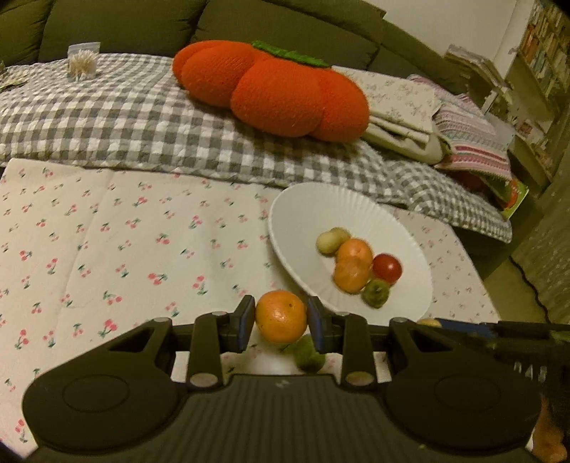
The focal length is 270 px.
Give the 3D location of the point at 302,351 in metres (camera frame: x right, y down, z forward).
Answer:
(0.017, 0.090, 0.200)

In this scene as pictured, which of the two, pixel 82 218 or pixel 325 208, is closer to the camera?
pixel 82 218

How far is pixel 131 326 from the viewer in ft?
0.593

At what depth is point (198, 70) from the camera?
0.979 feet

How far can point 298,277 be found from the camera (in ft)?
0.725

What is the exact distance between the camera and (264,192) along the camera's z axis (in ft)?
1.132

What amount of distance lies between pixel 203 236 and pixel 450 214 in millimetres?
522

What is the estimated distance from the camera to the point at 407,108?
0.545 m

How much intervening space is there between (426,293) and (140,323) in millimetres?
295

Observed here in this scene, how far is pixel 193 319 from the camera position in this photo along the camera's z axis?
205 millimetres

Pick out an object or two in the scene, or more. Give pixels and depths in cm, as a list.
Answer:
- orange [281,316]: 14.5 cm

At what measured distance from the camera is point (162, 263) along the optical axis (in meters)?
0.231

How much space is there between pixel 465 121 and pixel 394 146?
0.909ft

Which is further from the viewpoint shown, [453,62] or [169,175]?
[453,62]

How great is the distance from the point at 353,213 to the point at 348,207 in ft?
0.037

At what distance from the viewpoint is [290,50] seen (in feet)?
2.159

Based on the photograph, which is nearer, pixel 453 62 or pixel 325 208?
pixel 325 208

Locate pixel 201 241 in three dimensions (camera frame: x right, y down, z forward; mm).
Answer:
(-80, 1, 259)
